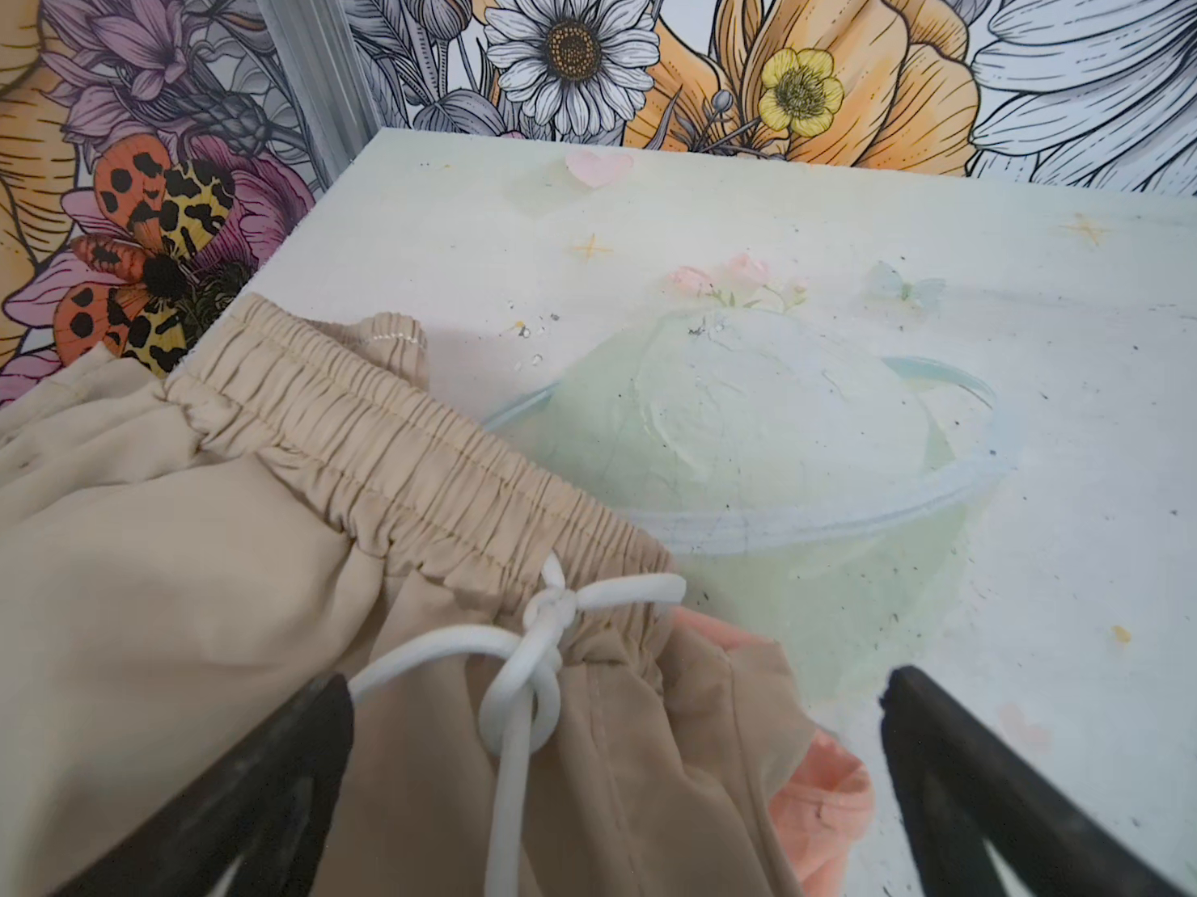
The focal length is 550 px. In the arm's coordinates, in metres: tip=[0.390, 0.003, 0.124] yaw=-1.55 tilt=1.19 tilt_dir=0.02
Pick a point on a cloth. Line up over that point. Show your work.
Cloth: pixel (826, 804)
Where the gripper would land: (621, 803)
Offset right in the image ~ 0.061 m
Offset up in the image ~ -0.003 m
Image right, in the arm's axes = (cos(yaw), sin(yaw)) = (cos(-1.55), sin(-1.55)) = (0.021, -1.000)
Image up, in the arm's axes = (-sin(yaw), cos(yaw)) = (1.000, 0.021)
Move = offset right * image right + offset up * image up = 0.061 * (0.021, -1.000) + (-0.003) * (1.000, 0.021) = (-0.002, -0.061) m
Goal = tip + move = (0.390, 0.003) + (-0.002, -0.061) = (0.388, -0.058) m
Length of the move = sqrt((-0.002)**2 + (-0.061)**2) = 0.061 m
Lined up before moving (within 0.02 m)? 0.061 >= 0.02, so no
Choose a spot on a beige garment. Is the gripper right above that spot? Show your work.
Beige garment: pixel (157, 548)
Where the gripper would land: (621, 803)
Offset right in the image ~ -0.099 m
Offset up in the image ~ 0.032 m
Image right, in the arm's axes = (cos(yaw), sin(yaw)) = (cos(-1.55), sin(-1.55)) = (0.021, -1.000)
Image up, in the arm's axes = (-sin(yaw), cos(yaw)) = (1.000, 0.021)
Move = offset right * image right + offset up * image up = -0.099 * (0.021, -1.000) + 0.032 * (1.000, 0.021) = (0.030, 0.100) m
Goal = tip + move = (0.390, 0.003) + (0.030, 0.100) = (0.420, 0.103) m
Length of the move = sqrt(0.030**2 + 0.100**2) = 0.104 m
Lined up (within 0.02 m)? 0.104 >= 0.02, so no
